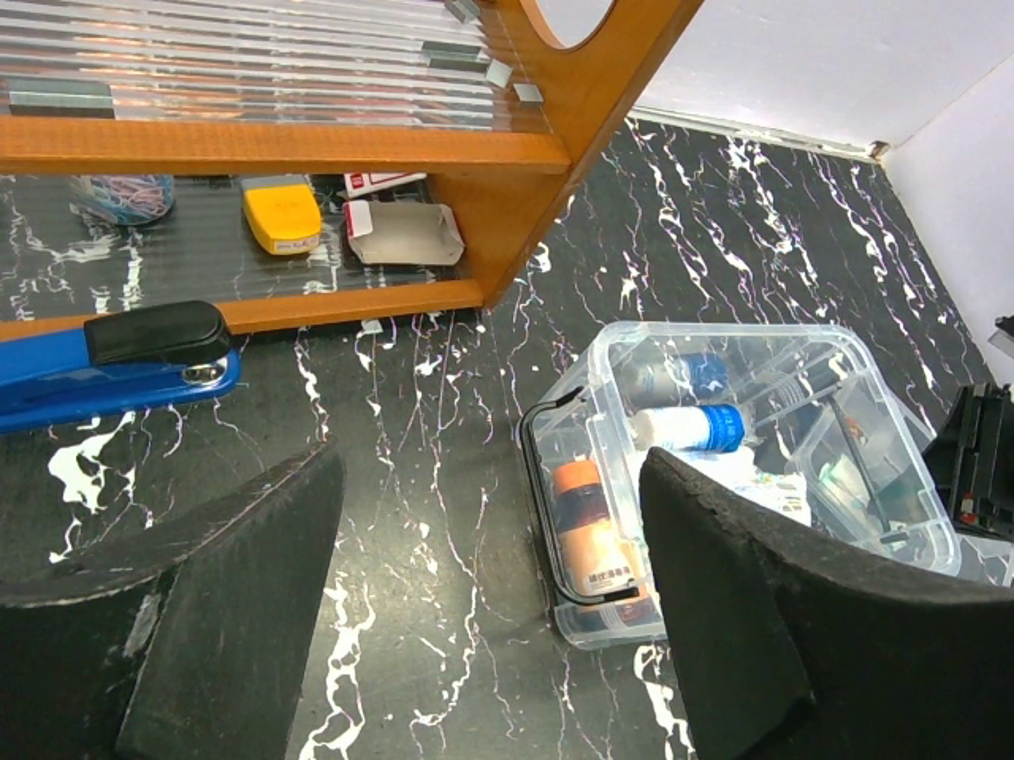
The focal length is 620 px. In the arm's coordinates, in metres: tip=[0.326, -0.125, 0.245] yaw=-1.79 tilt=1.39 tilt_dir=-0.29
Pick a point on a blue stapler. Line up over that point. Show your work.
Blue stapler: pixel (160, 355)
Going straight down, the gripper lands at: (335, 608)
Offset right in the image ≈ -0.110 m
Offset up in the image ≈ 0.108 m
Image right, in the arm's axes = (cos(yaw), sin(yaw)) = (cos(-1.79), sin(-1.79)) = (-0.217, -0.976)
Image up, in the arm's axes = (-sin(yaw), cos(yaw)) = (0.976, -0.217)
Move = offset right * image right + offset up * image up = -0.110 * (-0.217, -0.976) + 0.108 * (0.976, -0.217) = (0.129, 0.084) m
New position = tip + move = (0.326, -0.125) + (0.129, 0.084) = (0.455, -0.041) m
Length of the move = sqrt(0.129^2 + 0.084^2) = 0.154 m
Lined up before the move (within 0.02 m)? 0.154 >= 0.02, so no
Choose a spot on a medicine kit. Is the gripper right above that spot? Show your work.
Medicine kit: pixel (786, 412)
Going straight down, the gripper lands at: (335, 608)
Offset right in the image ≈ 0.296 m
Offset up in the image ≈ 0.146 m
Image right, in the arm's axes = (cos(yaw), sin(yaw)) = (cos(-1.79), sin(-1.79)) = (-0.217, -0.976)
Image up, in the arm's axes = (-sin(yaw), cos(yaw)) = (0.976, -0.217)
Move = offset right * image right + offset up * image up = 0.296 * (-0.217, -0.976) + 0.146 * (0.976, -0.217) = (0.078, -0.321) m
New position = tip + move = (0.326, -0.125) + (0.078, -0.321) = (0.404, -0.446) m
Length of the move = sqrt(0.078^2 + (-0.321)^2) = 0.330 m
Lined up (within 0.02 m)? 0.330 >= 0.02, so no
